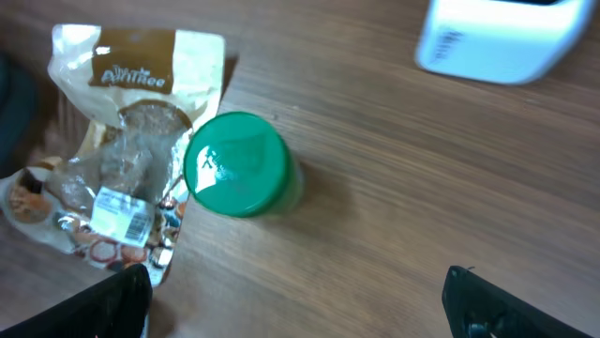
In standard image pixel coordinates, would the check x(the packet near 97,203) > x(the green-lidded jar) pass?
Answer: no
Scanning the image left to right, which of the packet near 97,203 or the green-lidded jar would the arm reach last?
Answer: the green-lidded jar
